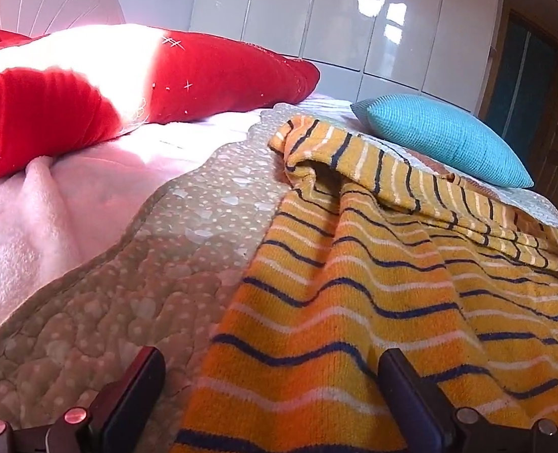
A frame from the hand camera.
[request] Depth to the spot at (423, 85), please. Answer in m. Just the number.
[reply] 1.818
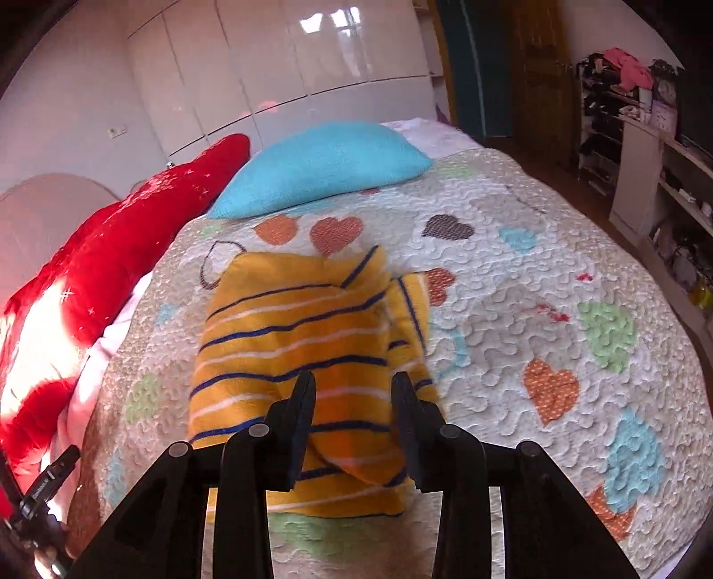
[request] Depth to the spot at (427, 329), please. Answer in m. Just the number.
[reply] 0.248
